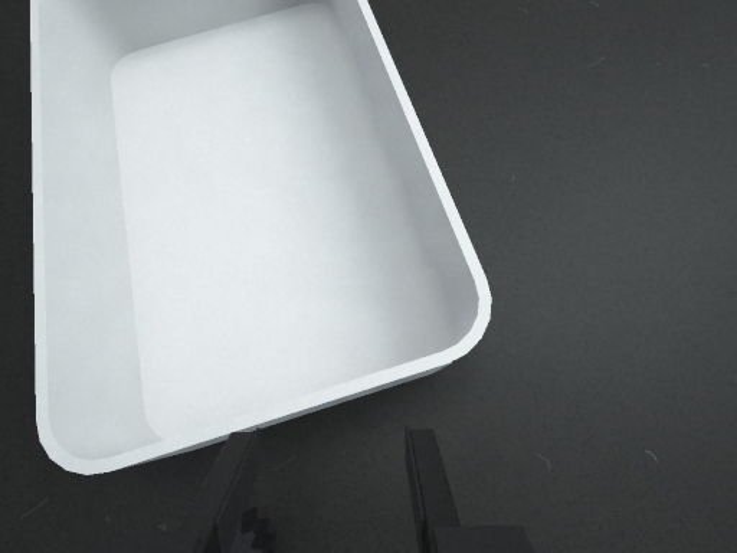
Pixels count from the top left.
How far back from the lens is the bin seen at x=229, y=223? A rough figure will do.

Approx. 19 centimetres

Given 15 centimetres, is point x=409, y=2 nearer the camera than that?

No

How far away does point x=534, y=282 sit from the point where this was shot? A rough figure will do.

Approx. 18 centimetres

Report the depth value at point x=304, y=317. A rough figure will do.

Approx. 18 centimetres

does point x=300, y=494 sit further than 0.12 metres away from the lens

Yes

